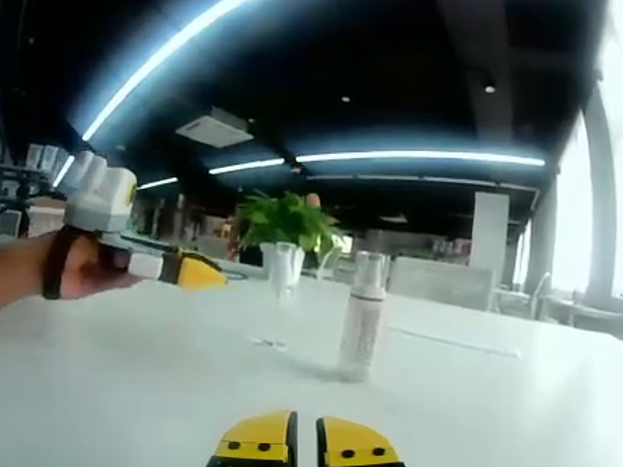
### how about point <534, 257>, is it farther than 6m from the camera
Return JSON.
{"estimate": false}

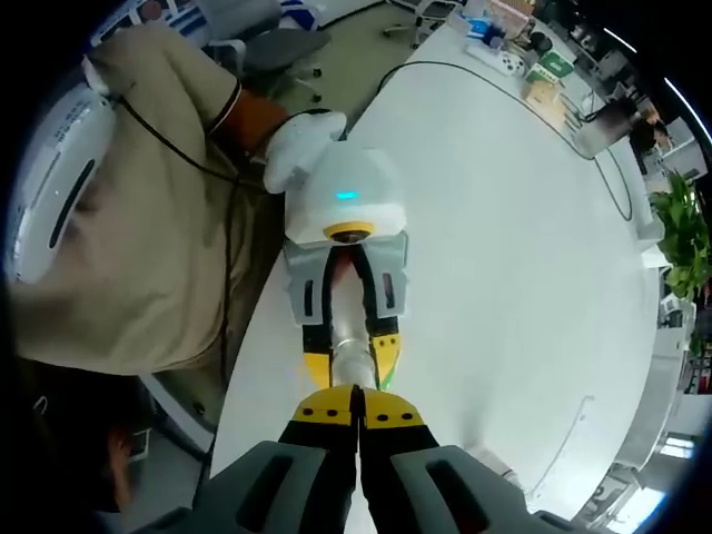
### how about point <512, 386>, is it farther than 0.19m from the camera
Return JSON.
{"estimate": true}

